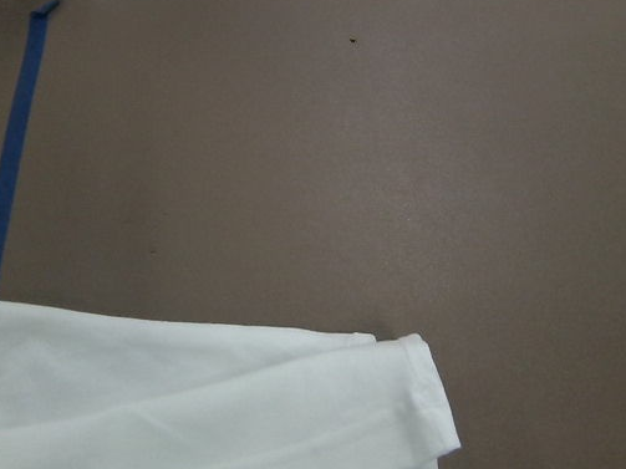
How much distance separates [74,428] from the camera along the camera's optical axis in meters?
0.24

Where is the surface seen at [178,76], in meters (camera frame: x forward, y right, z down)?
(0.329, -0.077, -0.091)

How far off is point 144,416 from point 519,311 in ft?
0.58

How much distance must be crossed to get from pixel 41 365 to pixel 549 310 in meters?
0.23

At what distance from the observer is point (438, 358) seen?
26.3 centimetres

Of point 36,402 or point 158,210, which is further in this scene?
point 158,210

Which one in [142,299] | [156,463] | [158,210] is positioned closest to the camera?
[156,463]

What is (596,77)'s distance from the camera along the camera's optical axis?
34.6cm

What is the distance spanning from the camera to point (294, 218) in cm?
29.2

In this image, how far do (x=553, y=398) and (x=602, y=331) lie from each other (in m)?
0.04

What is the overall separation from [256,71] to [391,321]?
0.543 feet

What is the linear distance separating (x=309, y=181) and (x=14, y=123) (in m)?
0.16

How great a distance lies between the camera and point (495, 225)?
29.6 centimetres

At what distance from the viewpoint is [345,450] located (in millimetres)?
243

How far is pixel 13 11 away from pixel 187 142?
0.14 meters

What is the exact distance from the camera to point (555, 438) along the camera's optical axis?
249 millimetres

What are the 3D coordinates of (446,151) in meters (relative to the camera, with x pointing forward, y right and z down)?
(0.316, 0.074, -0.046)

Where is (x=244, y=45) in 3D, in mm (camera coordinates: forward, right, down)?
(343, -41, -113)

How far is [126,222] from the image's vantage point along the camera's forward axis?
0.29 meters

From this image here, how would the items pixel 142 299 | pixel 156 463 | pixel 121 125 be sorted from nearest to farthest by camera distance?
pixel 156 463 < pixel 142 299 < pixel 121 125

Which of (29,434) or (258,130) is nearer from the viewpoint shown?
(29,434)

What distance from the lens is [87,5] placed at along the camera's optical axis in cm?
35.0

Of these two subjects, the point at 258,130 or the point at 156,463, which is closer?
the point at 156,463
